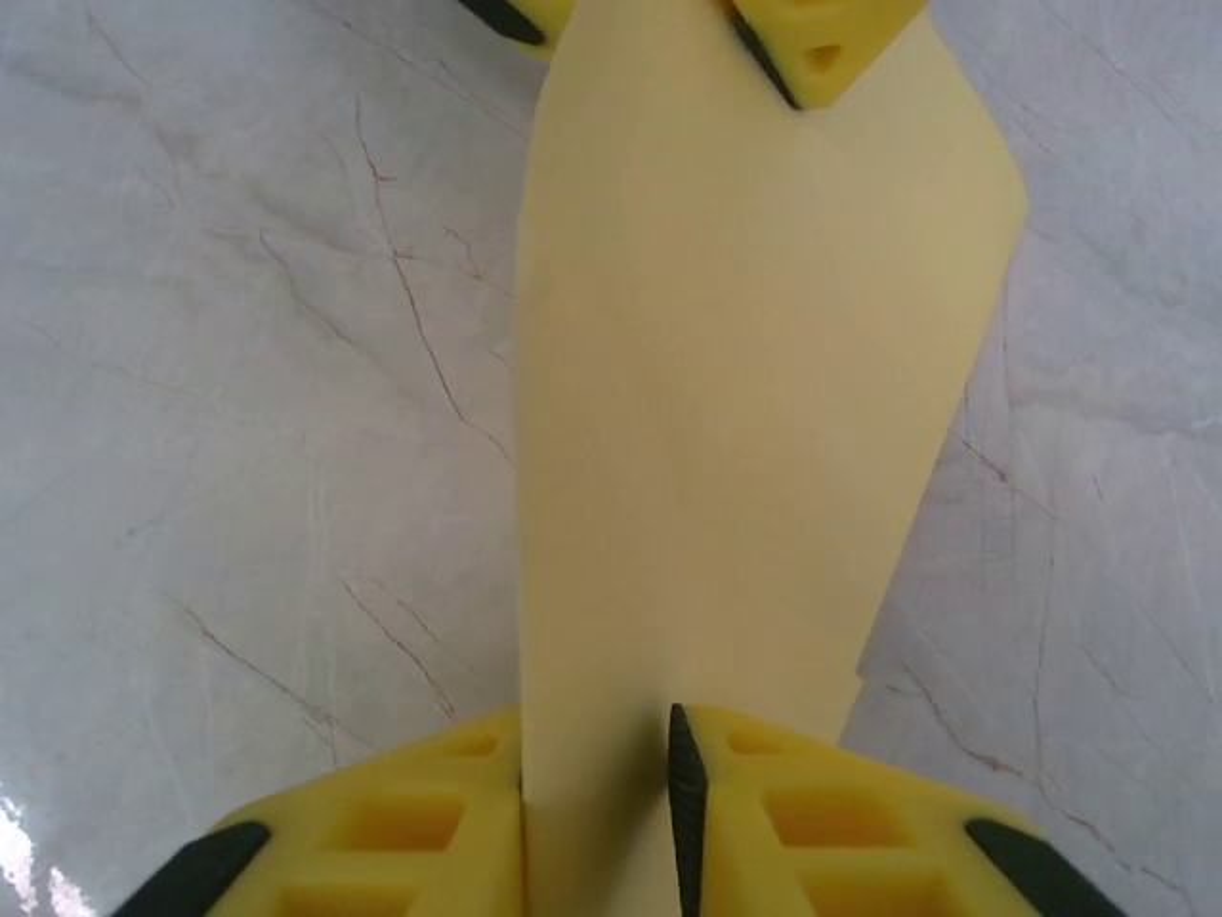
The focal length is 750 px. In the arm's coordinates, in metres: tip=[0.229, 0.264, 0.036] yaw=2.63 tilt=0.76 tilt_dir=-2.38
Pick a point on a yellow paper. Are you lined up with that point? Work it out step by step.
Yellow paper: at (732, 488)
Going straight down, the gripper lands at: (613, 744)
Offset right in the picture: about 0.022 m
Offset up in the picture: about 0.036 m
Picture right, in the arm's axes = (cos(yaw), sin(yaw)) = (cos(2.63), sin(2.63)) = (-0.872, 0.490)
Picture up, in the arm's axes = (-sin(yaw), cos(yaw)) = (-0.490, -0.872)
Move = offset right * picture right + offset up * picture up = 0.022 * (-0.872, 0.490) + 0.036 * (-0.490, -0.872) = (-0.037, -0.021) m
Goal = tip + move = (0.229, 0.264) + (-0.037, -0.021) = (0.192, 0.243) m
Distance to move = sqrt((-0.037)^2 + (-0.021)^2) = 0.043 m
Lined up (within 0.02 m)? 0.043 >= 0.02, so no
